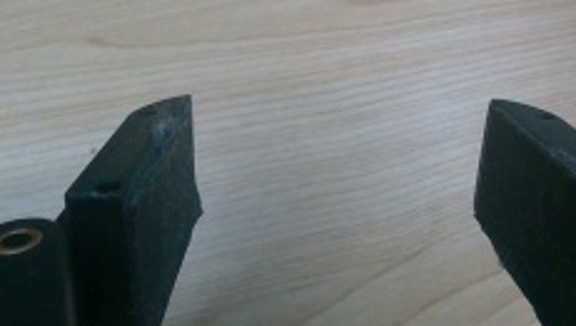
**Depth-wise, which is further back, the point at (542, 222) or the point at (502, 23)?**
the point at (502, 23)

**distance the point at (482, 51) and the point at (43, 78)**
~14.6 cm

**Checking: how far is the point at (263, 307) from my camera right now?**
~14.4 cm

